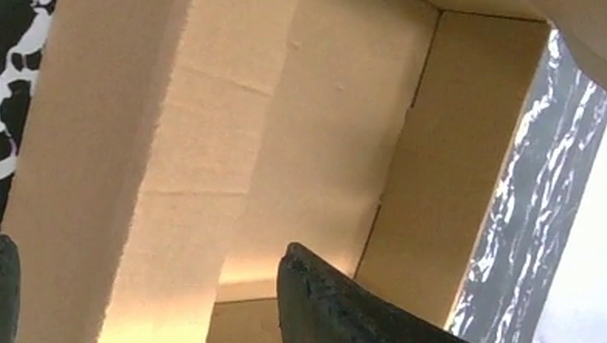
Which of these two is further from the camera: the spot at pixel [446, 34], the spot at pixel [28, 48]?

The spot at pixel [446, 34]

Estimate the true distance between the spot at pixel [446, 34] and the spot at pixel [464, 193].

0.091 metres

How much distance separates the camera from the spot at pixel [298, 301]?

0.129 metres

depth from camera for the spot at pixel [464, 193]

0.396 metres

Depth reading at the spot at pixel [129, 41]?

0.178 metres

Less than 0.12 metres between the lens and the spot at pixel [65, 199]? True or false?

False

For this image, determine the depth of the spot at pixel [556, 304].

0.838 metres

